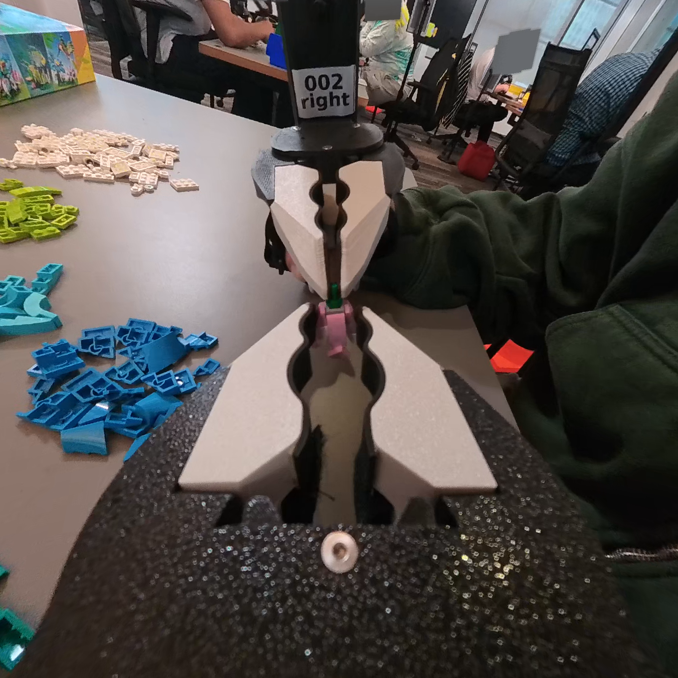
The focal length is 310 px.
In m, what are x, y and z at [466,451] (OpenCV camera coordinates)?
(0.029, 0.026, 0.070)

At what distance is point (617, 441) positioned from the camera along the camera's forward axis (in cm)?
17.2

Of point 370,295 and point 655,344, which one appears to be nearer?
point 655,344

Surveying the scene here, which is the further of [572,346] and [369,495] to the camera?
[572,346]

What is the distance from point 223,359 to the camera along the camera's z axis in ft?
0.638

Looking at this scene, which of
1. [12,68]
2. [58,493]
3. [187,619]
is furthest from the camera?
[12,68]

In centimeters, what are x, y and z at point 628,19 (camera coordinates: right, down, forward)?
(462.9, -510.1, 497.4)

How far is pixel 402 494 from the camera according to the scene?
70 millimetres

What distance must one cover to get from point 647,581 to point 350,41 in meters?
0.320

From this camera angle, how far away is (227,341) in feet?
0.672

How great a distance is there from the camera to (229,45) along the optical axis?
1.400 meters

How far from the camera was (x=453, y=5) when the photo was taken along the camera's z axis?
13.001 ft

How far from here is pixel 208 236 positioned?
0.918ft

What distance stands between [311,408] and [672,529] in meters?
0.187

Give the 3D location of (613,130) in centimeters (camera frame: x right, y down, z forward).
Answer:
(54.6, -41.5, 62.0)

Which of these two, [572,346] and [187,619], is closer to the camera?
[187,619]

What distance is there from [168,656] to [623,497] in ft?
0.746

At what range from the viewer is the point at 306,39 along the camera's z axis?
0.172 m

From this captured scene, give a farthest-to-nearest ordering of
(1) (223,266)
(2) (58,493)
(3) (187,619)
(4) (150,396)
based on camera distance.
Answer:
(1) (223,266), (4) (150,396), (2) (58,493), (3) (187,619)

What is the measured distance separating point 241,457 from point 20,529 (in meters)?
0.122

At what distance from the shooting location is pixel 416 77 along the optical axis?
3.544 m

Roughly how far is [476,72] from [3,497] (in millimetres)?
5034

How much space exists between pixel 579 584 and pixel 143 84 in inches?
84.59
